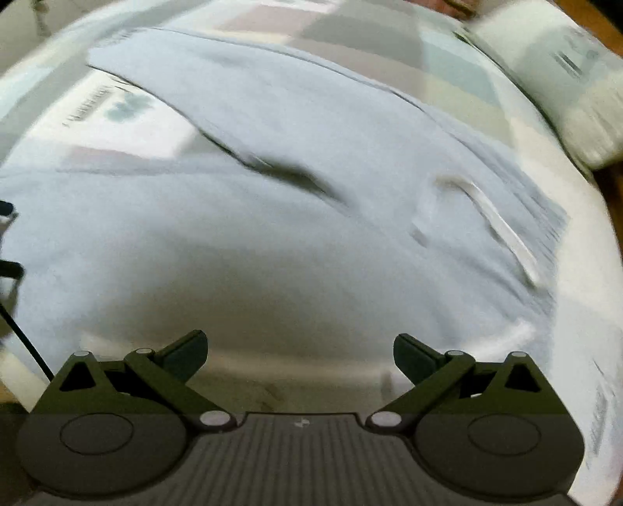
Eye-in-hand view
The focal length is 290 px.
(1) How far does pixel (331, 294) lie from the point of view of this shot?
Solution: 21.3 centimetres.
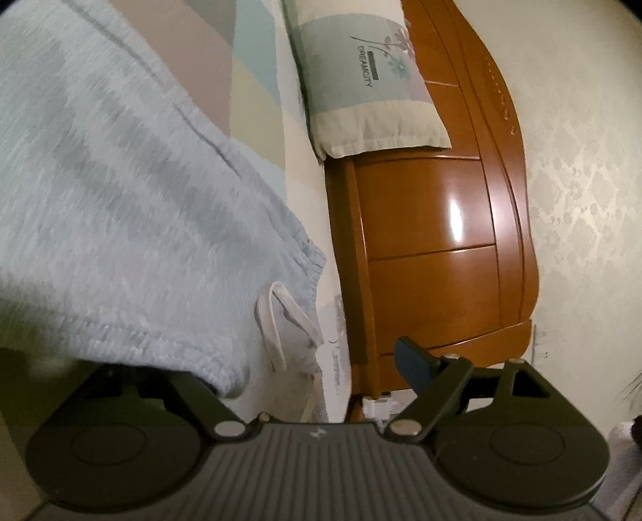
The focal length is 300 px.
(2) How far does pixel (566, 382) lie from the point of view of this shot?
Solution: 84.1 centimetres.
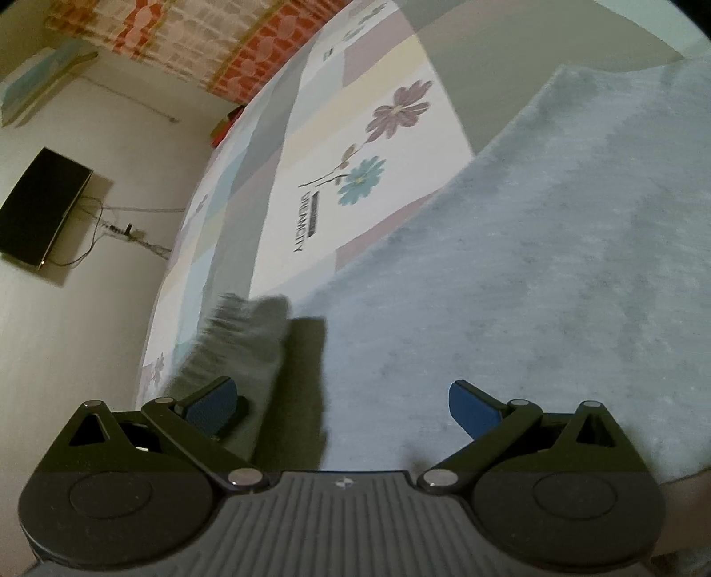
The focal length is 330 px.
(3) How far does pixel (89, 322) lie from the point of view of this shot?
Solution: 132.2 centimetres.
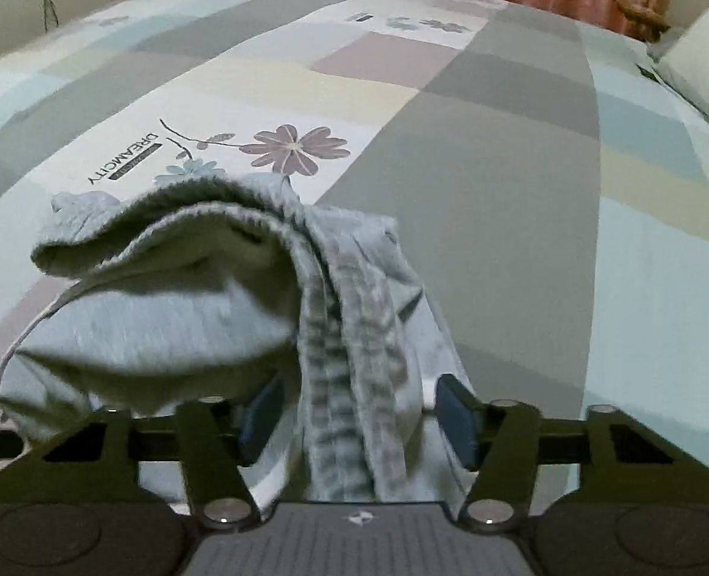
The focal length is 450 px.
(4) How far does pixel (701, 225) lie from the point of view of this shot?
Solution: 37.9 centimetres.
